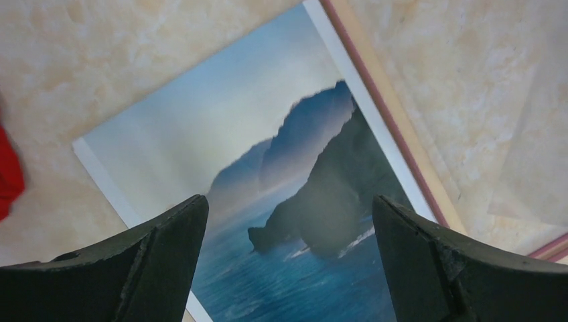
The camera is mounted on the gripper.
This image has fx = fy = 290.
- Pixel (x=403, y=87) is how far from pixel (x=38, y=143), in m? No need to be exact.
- Close to 0.40 metres.
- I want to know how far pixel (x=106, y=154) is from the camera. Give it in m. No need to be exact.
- Roughly 0.31 metres.
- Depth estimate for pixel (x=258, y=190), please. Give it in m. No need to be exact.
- 0.32 metres or so.
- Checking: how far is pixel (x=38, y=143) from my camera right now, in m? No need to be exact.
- The depth is 0.30 metres.
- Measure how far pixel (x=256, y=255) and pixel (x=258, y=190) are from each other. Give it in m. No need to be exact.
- approx 0.08 metres
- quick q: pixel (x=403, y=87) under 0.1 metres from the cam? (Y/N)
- N.
